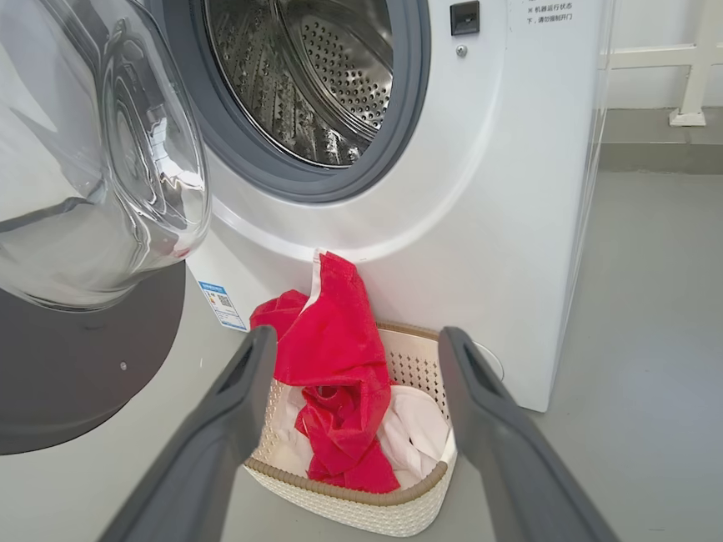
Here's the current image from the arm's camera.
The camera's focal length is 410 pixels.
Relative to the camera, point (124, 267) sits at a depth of 0.321 meters.
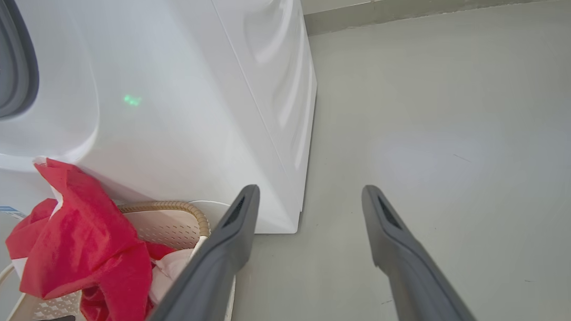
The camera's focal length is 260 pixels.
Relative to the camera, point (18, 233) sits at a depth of 0.370 meters.
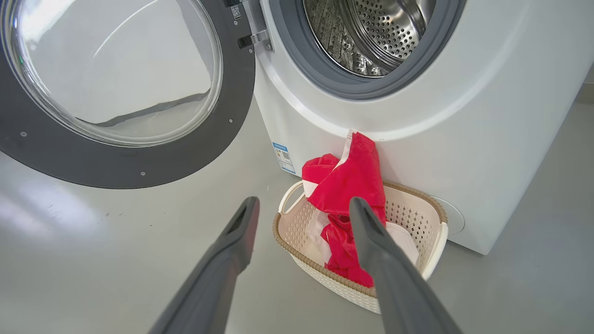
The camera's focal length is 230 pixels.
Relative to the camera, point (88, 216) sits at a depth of 0.955 meters.
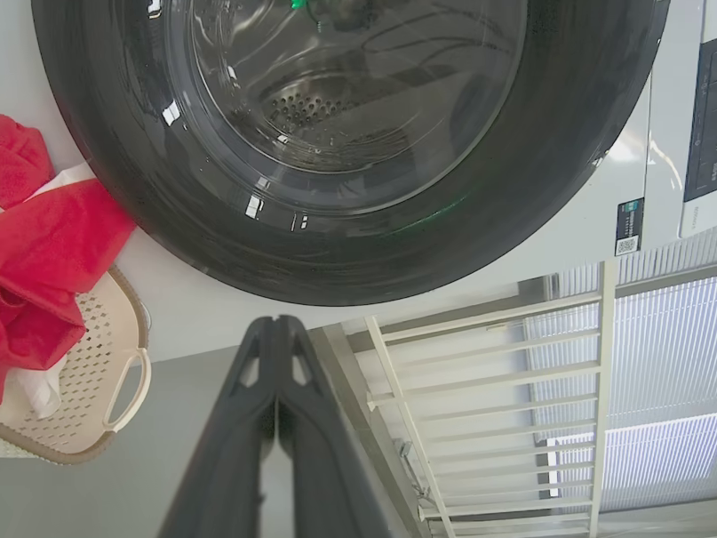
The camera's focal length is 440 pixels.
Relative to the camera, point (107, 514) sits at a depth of 0.549 meters.
